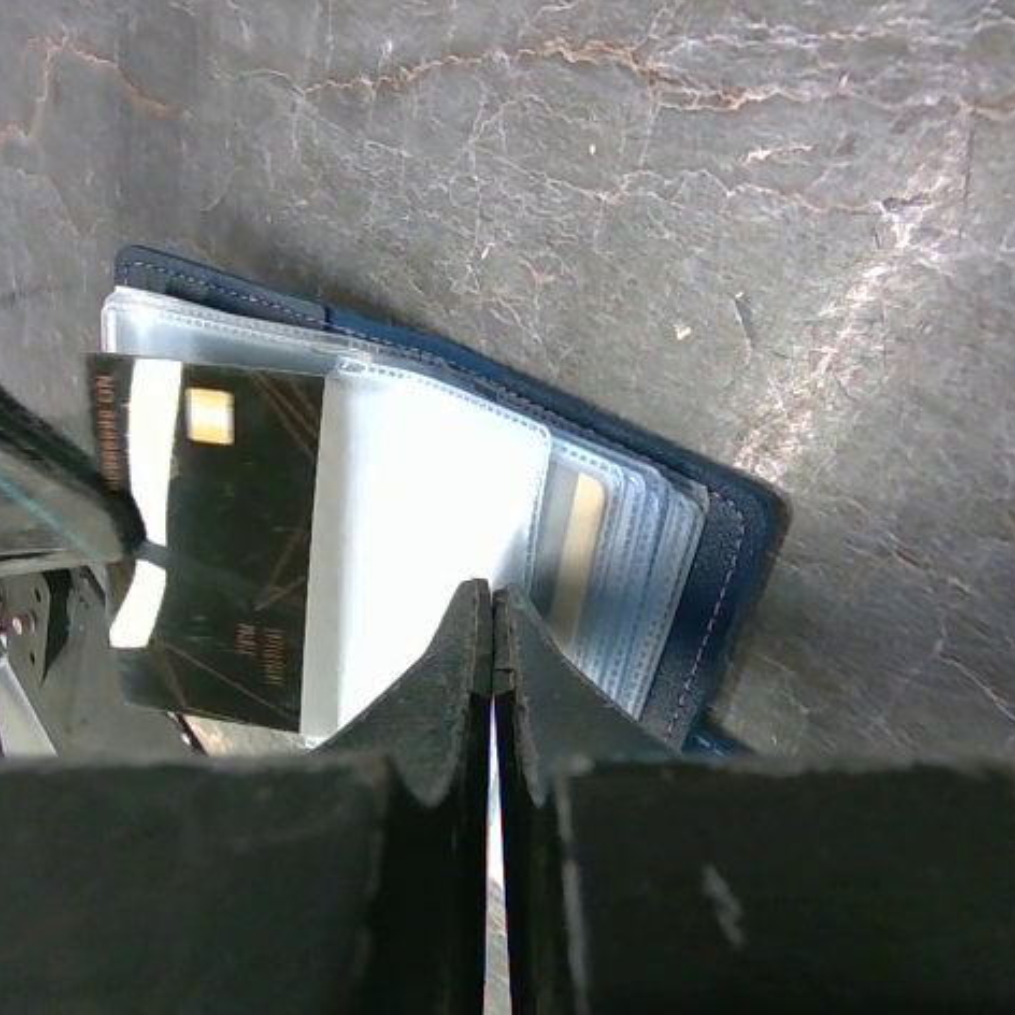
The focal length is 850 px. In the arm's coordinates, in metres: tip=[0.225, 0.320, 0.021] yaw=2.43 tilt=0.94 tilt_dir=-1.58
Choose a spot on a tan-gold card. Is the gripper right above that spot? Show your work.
Tan-gold card: pixel (575, 538)
Spot straight below the gripper: (550, 580)
Error right in the image ≈ 0.012 m
Error up in the image ≈ 0.012 m
Image right, in the arm's axes = (cos(yaw), sin(yaw)) = (cos(2.43), sin(2.43)) = (-0.757, 0.653)
Image up, in the arm's axes = (-sin(yaw), cos(yaw)) = (-0.653, -0.757)
Move = error right · image right + error up · image up = 0.012 · (-0.757, 0.653) + 0.012 · (-0.653, -0.757) = (-0.017, -0.001) m
Target = tip + move = (0.225, 0.320) + (-0.017, -0.001) = (0.208, 0.319) m
Distance to move = √((-0.017)² + (-0.001)²) = 0.017 m
Lined up (within 0.02 m)? 0.017 < 0.02, so yes
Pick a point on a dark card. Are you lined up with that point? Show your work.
Dark card: pixel (233, 542)
Spot straight below the gripper: (550, 580)
Error right in the image ≈ -0.063 m
Error up in the image ≈ 0.003 m
Image right, in the arm's axes = (cos(yaw), sin(yaw)) = (cos(2.43), sin(2.43)) = (-0.757, 0.653)
Image up, in the arm's axes = (-sin(yaw), cos(yaw)) = (-0.653, -0.757)
Move = error right · image right + error up · image up = -0.063 · (-0.757, 0.653) + 0.003 · (-0.653, -0.757) = (0.046, -0.043) m
Target = tip + move = (0.225, 0.320) + (0.046, -0.043) = (0.271, 0.277) m
Distance to move = √(0.046² + (-0.043)²) = 0.063 m
Lined up (within 0.02 m)? 0.063 ≥ 0.02, so no
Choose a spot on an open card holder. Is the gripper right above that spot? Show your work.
Open card holder: pixel (736, 542)
Spot straight below the gripper: (550, 580)
Error right in the image ≈ 0.039 m
Error up in the image ≈ 0.015 m
Image right, in the arm's axes = (cos(yaw), sin(yaw)) = (cos(2.43), sin(2.43)) = (-0.757, 0.653)
Image up, in the arm's axes = (-sin(yaw), cos(yaw)) = (-0.653, -0.757)
Move = error right · image right + error up · image up = 0.039 · (-0.757, 0.653) + 0.015 · (-0.653, -0.757) = (-0.039, 0.014) m
Target = tip + move = (0.225, 0.320) + (-0.039, 0.014) = (0.186, 0.334) m
Distance to move = √((-0.039)² + 0.014²) = 0.041 m
Lined up (within 0.02 m)? 0.041 ≥ 0.02, so no
